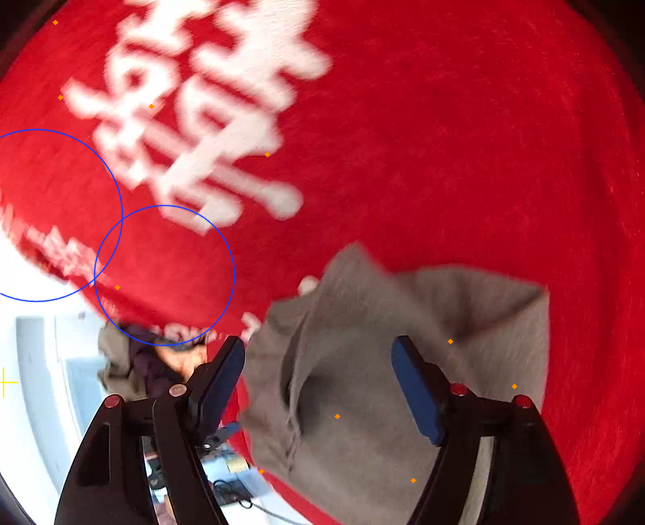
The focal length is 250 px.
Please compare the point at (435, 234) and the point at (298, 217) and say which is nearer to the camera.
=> The point at (435, 234).
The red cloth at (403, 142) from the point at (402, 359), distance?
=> 0.111 metres.
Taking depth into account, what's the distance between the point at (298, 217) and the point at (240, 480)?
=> 3.690 metres.
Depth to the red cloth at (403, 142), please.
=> 0.114 metres.
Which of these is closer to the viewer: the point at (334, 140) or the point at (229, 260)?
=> The point at (334, 140).
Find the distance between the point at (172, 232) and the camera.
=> 0.200 metres.
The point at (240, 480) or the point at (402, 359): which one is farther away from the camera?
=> The point at (240, 480).
